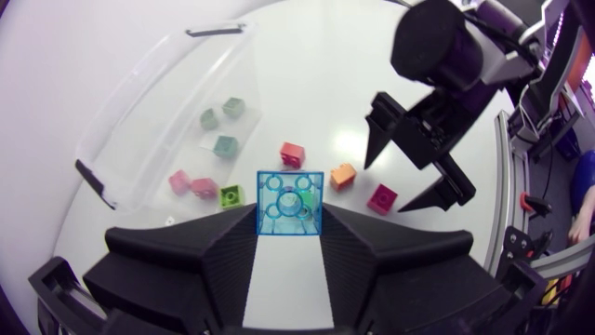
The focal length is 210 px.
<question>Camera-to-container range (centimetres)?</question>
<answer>27.9 centimeters</answer>
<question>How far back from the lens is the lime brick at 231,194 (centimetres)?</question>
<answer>29.7 centimeters</answer>
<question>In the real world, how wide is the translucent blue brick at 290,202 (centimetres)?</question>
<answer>3.1 centimeters</answer>
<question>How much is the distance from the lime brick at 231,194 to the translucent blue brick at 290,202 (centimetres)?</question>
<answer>22.0 centimeters</answer>
